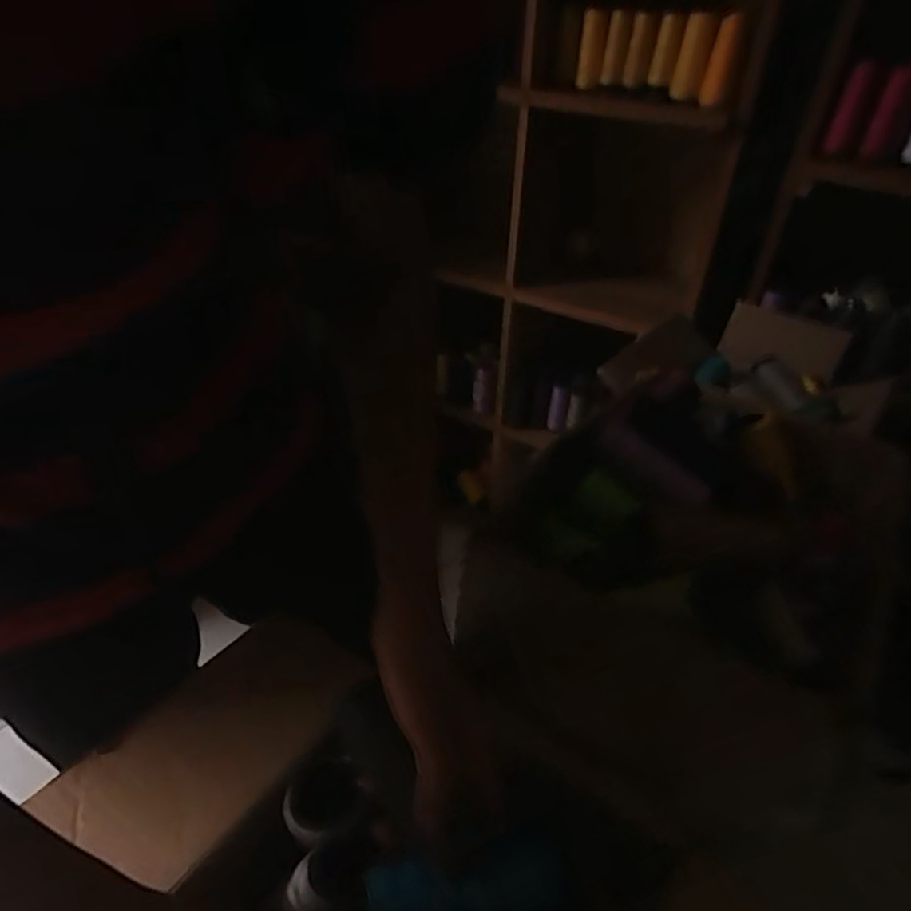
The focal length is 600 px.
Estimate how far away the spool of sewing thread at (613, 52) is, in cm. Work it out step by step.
Opposite edges: (622, 10), (609, 86)
Physical size ≈ 11.9 cm
Size in pixels = sqrt((622 - 609)^2 + (86 - 10)^2) = 77 px
Depth = focal length * physical size / size in pixels = 600 * 11.9 / 77 = 92.7 cm
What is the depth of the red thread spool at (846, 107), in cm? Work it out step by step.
Opposite edges: (870, 59), (832, 156)
Physical size ≈ 13.3 cm
Size in pixels = sqrt((870 - 832)^2 + (156 - 59)^2) = 104 px
Depth = focal length * physical size / size in pixels = 600 * 13.3 / 104 = 76.7 cm
